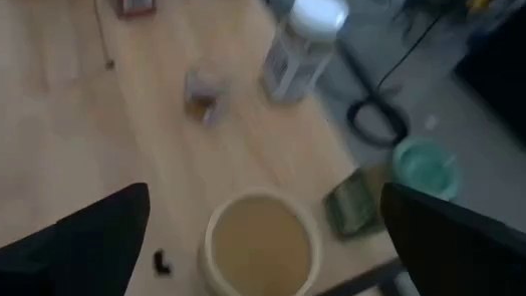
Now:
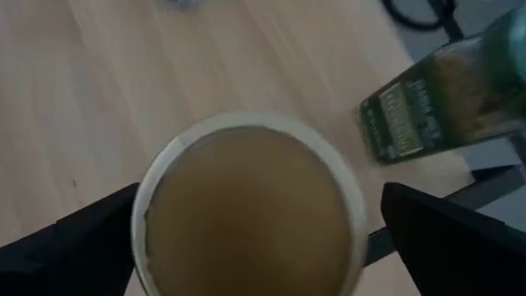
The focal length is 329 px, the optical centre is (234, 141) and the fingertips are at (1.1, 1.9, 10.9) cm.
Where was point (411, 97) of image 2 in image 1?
[351, 192]
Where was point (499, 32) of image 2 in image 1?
[388, 157]
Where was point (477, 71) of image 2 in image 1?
[382, 178]
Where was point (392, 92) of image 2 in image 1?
[342, 189]
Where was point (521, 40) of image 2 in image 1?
[398, 162]
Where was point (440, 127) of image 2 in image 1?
[368, 213]
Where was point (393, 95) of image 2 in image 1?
[343, 191]
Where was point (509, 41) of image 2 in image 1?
[392, 163]
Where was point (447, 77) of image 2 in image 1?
[369, 182]
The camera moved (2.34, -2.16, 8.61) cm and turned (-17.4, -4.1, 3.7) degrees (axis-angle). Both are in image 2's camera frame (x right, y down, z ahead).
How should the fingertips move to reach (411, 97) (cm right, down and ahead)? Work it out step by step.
Match in image 1: (351, 192)
Lens distortion: small
Without the rotation = (351, 192) rotated by (17.4, 4.1, -3.7) degrees = (379, 83)
Shift in x = 379 - 411 = -32 px
Pixels from centre = 379 - 234 = 145 px
Depth = (focal length × move right - pixels from centre × move ahead) / shift = (329 × 2.34 - 145 × 8.61) / (-32) = (769.86 - 1248.45) / (-32) = -478.59 / (-32) = 15.0 cm
Right of the camera = (x - centre x) × depth / focal length = (411 - 234) × 15.0 / 329 = 8.1 cm
Down from the camera = (y - centre y) × depth / focal length = (97 - 141) × 15.0 / 329 = -2.0 cm
From the fingertips = (right, down, depth) - fingertips = (8.1, -2.0, 15.0) - (1.1, 1.9, 10.9) = (7.0, -3.9, 4.1) cm
Between the fingers? no
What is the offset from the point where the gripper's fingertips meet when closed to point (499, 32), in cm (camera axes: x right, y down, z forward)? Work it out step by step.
Match in image 1: (388, 157)
Lens distortion: small
Without the rotation = (388, 157) rotated by (17.4, 4.1, -3.7) degrees = (422, 42)
Shift in x = 422 - 499 = -77 px
Pixels from centre = 422 - 234 = 188 px
Depth = (focal length × move right - pixels from centre × move ahead) / shift = (329 × 2.34 - 188 × 8.61) / (-77) = (769.86 - 1618.68) / (-77) = -848.82 / (-77) = 11.0 cm
Right of the camera ≈ 9.0 cm
Down from the camera ≈ -3.7 cm
From the fingertips = (right, down, depth) - fingertips = (9.0, -3.7, 11.0) - (1.1, 1.9, 10.9) = (7.9, -5.6, 0.1) cm
Between the fingers? no
